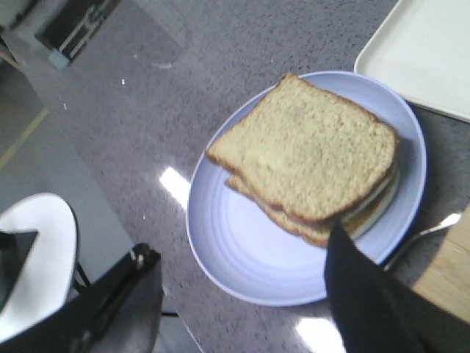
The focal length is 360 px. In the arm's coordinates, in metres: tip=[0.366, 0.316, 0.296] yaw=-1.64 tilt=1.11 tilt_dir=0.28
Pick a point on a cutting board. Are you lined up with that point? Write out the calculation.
Cutting board: pixel (444, 282)
Going straight down, the gripper lands at: (398, 351)
Gap right in the image ~ 0.040 m
Gap up in the image ~ 0.031 m
Image right, in the arm's axes = (cos(yaw), sin(yaw)) = (cos(-1.64), sin(-1.64)) = (-0.069, -0.998)
Image up, in the arm's axes = (-sin(yaw), cos(yaw)) = (0.998, -0.069)
Move = gap right * image right + gap up * image up = 0.040 * (-0.069, -0.998) + 0.031 * (0.998, -0.069) = (0.028, -0.042) m
New position = tip + move = (0.366, 0.316) + (0.028, -0.042) = (0.394, 0.274) m
Length of the move = sqrt(0.028**2 + (-0.042)**2) = 0.050 m
Lined up (within 0.02 m)? 0.050 >= 0.02, so no
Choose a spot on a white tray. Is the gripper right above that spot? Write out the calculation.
White tray: pixel (416, 53)
Going straight down, the gripper lands at: (398, 351)
Gap right in the image ~ 0.082 m
Gap up in the image ~ 0.223 m
Image right, in the arm's axes = (cos(yaw), sin(yaw)) = (cos(-1.64), sin(-1.64)) = (-0.069, -0.998)
Image up, in the arm's axes = (-sin(yaw), cos(yaw)) = (0.998, -0.069)
Move = gap right * image right + gap up * image up = 0.082 * (-0.069, -0.998) + 0.223 * (0.998, -0.069) = (0.217, -0.097) m
New position = tip + move = (0.366, 0.316) + (0.217, -0.097) = (0.583, 0.219) m
Length of the move = sqrt(0.217**2 + (-0.097)**2) = 0.238 m
Lined up (within 0.02 m)? 0.238 >= 0.02, so no
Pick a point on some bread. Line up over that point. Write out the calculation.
Bread: pixel (309, 151)
Going straight down, the gripper lands at: (398, 351)
Gap right in the image ~ -0.011 m
Gap up in the image ~ 0.129 m
Image right, in the arm's axes = (cos(yaw), sin(yaw)) = (cos(-1.64), sin(-1.64)) = (-0.069, -0.998)
Image up, in the arm's axes = (-sin(yaw), cos(yaw)) = (0.998, -0.069)
Move = gap right * image right + gap up * image up = -0.011 * (-0.069, -0.998) + 0.129 * (0.998, -0.069) = (0.130, 0.002) m
New position = tip + move = (0.366, 0.316) + (0.130, 0.002) = (0.496, 0.318) m
Length of the move = sqrt(0.130**2 + 0.002**2) = 0.130 m
Lined up before moving (within 0.02 m)? 0.130 >= 0.02, so no
